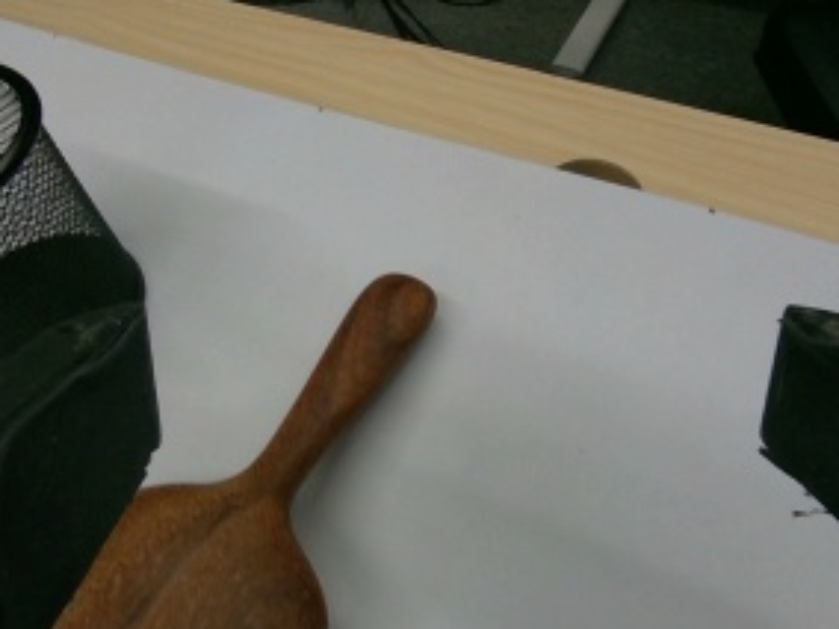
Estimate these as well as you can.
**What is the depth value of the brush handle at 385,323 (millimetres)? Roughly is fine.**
234 millimeters

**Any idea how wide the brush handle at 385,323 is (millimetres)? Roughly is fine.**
21 millimeters

